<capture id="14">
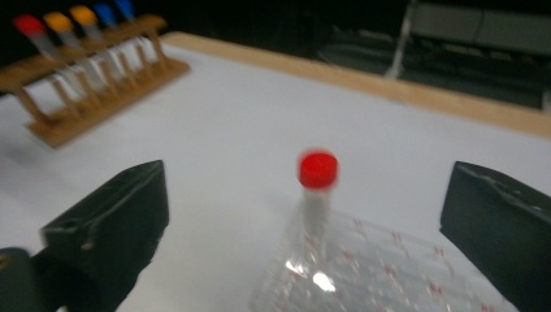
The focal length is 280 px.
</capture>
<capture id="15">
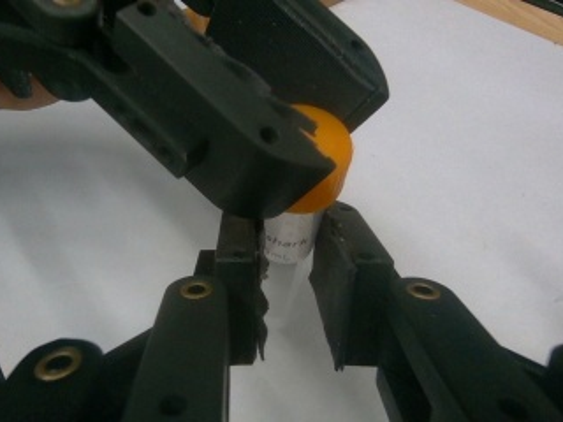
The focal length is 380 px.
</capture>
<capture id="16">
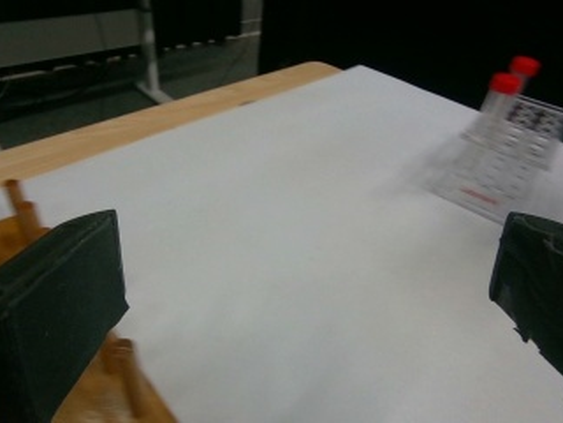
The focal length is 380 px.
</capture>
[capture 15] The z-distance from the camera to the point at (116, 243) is 22.9cm.
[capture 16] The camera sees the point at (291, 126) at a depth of 49.0cm.
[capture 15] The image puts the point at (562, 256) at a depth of 24.3cm.
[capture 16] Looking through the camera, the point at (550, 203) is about 41.9cm away.
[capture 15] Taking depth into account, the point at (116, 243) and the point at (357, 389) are 15.9cm apart.
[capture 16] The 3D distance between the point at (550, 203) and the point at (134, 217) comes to 42.8cm.
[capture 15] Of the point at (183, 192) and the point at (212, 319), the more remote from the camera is the point at (183, 192).
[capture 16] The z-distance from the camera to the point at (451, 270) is 32.5cm.
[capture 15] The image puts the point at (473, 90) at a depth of 33.1cm.
